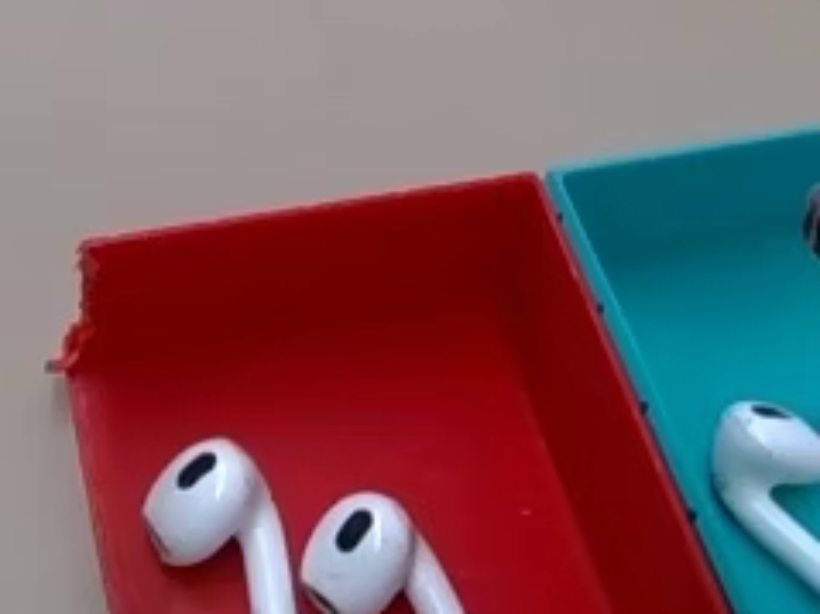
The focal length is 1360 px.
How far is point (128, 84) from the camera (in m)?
0.243
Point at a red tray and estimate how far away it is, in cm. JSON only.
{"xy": [413, 348], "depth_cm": 21.3}
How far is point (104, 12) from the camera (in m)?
0.253
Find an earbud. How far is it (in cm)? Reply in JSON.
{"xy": [207, 502], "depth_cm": 18.5}
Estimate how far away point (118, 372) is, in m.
0.205
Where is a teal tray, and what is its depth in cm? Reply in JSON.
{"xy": [674, 204], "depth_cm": 22.2}
